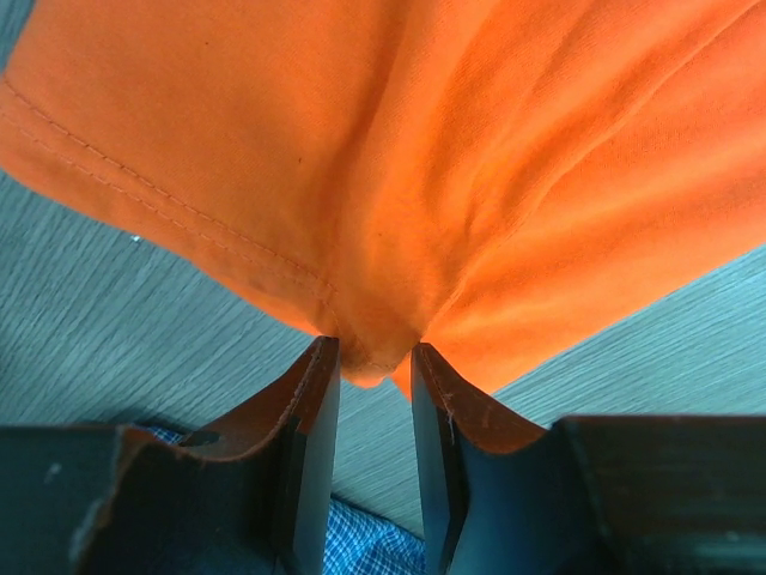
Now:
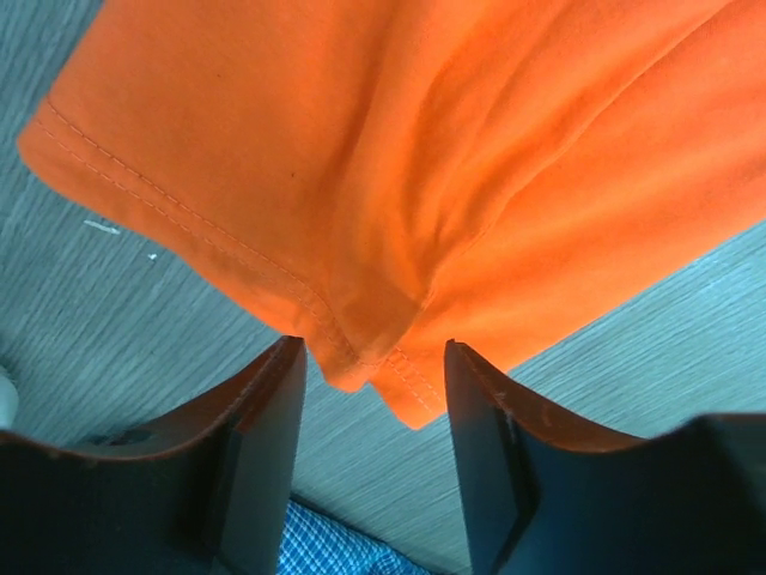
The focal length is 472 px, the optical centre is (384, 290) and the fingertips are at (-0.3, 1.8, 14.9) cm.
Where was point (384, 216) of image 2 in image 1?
[407, 204]
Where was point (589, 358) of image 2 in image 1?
[616, 348]
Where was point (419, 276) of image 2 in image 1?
[446, 268]
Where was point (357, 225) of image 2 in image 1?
[374, 215]
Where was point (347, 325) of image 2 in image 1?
[358, 322]
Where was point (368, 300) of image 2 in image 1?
[384, 294]
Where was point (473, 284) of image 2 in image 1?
[505, 274]
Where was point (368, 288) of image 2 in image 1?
[385, 281]
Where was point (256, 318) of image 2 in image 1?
[260, 310]
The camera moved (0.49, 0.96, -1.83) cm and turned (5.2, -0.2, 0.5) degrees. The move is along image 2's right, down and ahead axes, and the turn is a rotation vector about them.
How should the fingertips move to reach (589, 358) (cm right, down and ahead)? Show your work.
In image 1: (616, 348)
Lens distortion: small
With the camera's turn undone = (616, 348) rotated by (-5.2, 0.2, -0.5) degrees = (622, 390)
Shift in x = 622 − 589 = 33 px
Pixels from centre = 622 − 384 = 238 px
Depth = (focal length × move right − pixels from centre × move ahead) ÷ shift = (472 × 0.49 − 238 × (-1.83)) ÷ 33 = (231.28 − (-435.54)) ÷ 33 = 666.82 ÷ 33 = 20.2 cm
Right of the camera ≈ 8.9 cm
Down from the camera ≈ 3.0 cm
Offset = (right, down, depth) − fingertips = (8.9, 3.0, 20.2) − (-0.3, 1.8, 14.9) = (9.2, 1.2, 5.3) cm
Between the fingers? no
